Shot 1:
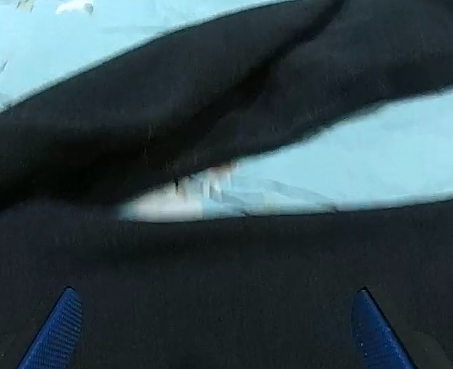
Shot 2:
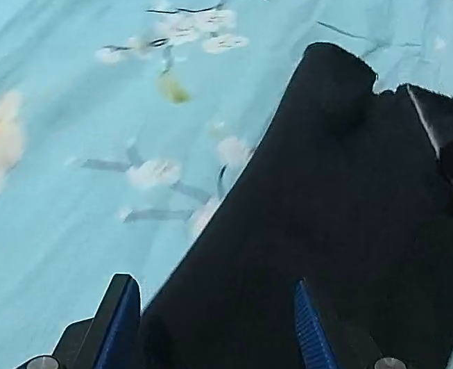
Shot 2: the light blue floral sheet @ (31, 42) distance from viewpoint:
23.2 centimetres
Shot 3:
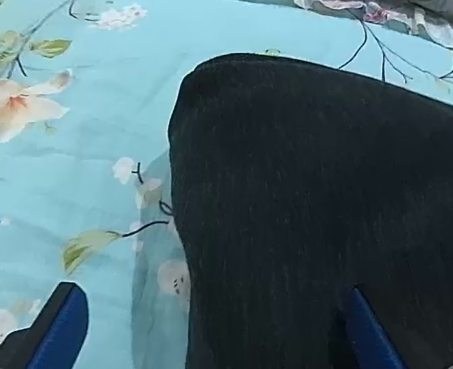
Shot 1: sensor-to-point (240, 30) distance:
22.4 centimetres
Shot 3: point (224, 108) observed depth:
15.6 centimetres
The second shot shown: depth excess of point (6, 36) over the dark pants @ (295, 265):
5.9 centimetres
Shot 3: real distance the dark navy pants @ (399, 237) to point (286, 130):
5.5 centimetres
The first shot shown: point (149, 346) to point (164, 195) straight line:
7.6 centimetres
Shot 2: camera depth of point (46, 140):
20.6 centimetres
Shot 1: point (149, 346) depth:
14.8 centimetres
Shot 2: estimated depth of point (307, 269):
17.3 centimetres
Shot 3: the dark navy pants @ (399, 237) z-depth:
13.9 centimetres
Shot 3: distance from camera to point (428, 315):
12.7 centimetres
